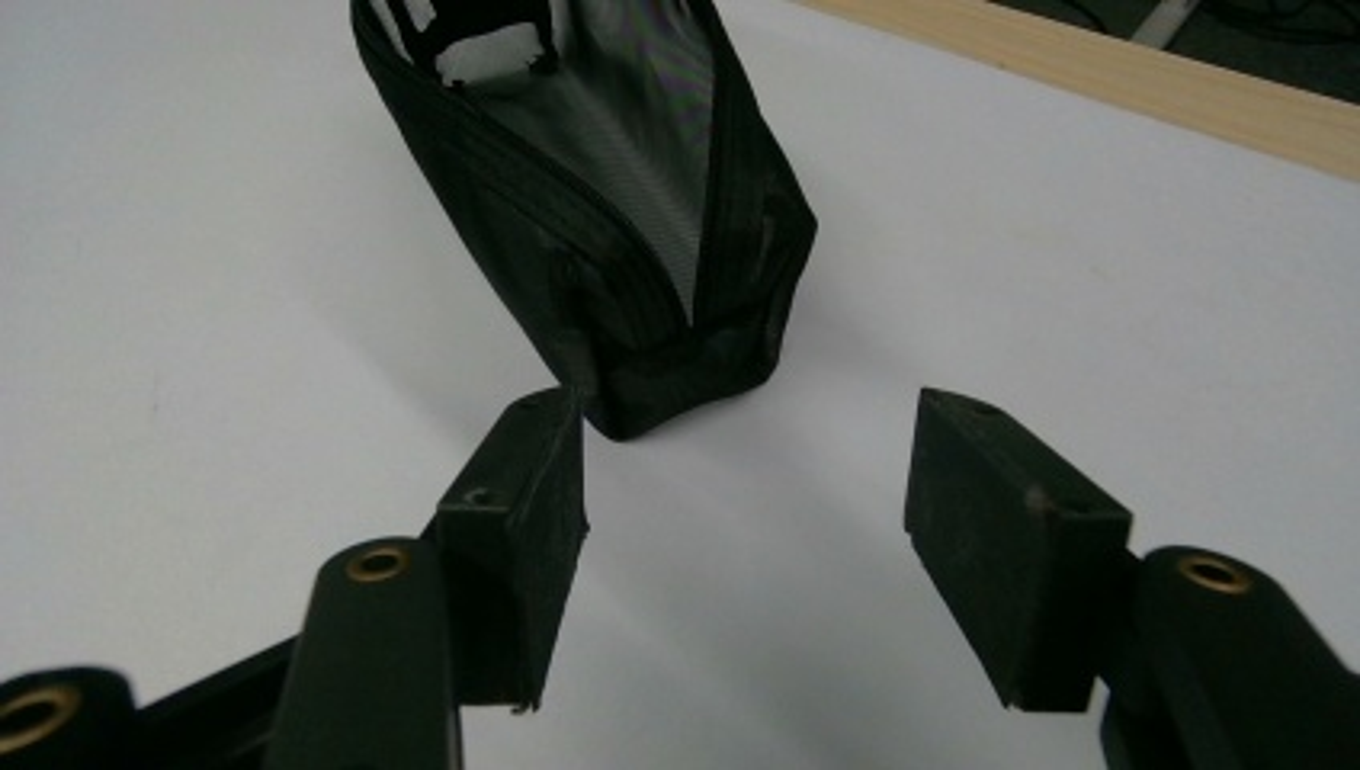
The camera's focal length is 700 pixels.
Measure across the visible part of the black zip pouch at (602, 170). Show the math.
Actual span ≈ 7.7 cm
Opposite edges: (461, 238), (751, 100)
Span in the image = √((751 − 461)² + (238 − 100)²) = 321 px
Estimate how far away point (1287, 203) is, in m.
0.238
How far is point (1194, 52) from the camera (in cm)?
140.8
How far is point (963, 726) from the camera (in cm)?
15.1
